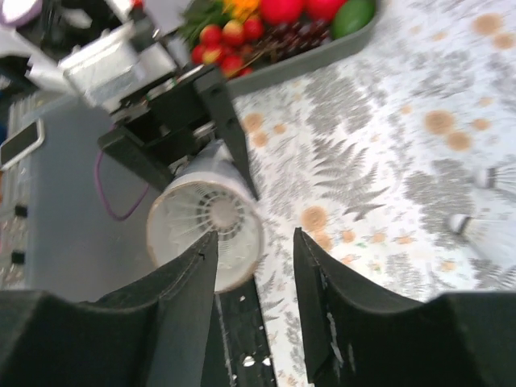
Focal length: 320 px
Robot, how far forward along the tool axis is the white shuttlecock @ (492, 237) from your fingertips (inches)?
5.7
Robot, how far forward along the tool axis is the floral cloth @ (368, 145) from your fingertips (inches)?
12.0
Quick one: lateral offset from the jaws to the floral cloth @ (368, 145) (inches)?
6.9 right
Is the white shuttlecock @ (492, 237) left or right of the robot hand?
right
